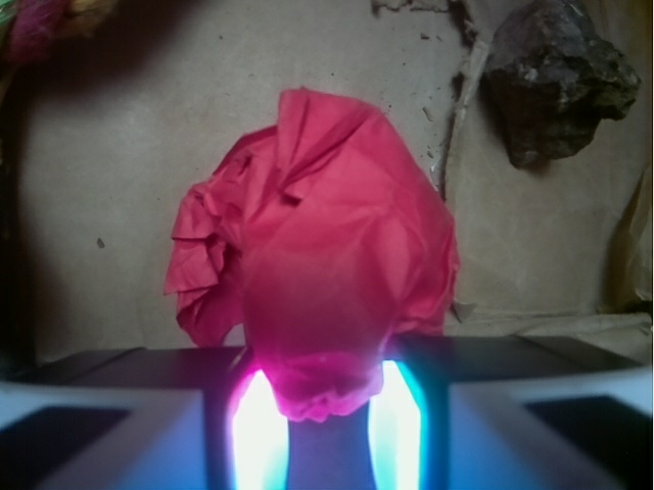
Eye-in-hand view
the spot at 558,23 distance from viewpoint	6.5 cm
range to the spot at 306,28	7.8 cm
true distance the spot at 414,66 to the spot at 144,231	7.8 cm
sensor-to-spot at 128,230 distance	7.2 cm
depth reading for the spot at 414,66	8.5 cm
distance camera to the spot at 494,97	8.6 cm
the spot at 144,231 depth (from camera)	7.3 cm
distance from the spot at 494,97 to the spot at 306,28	5.2 cm
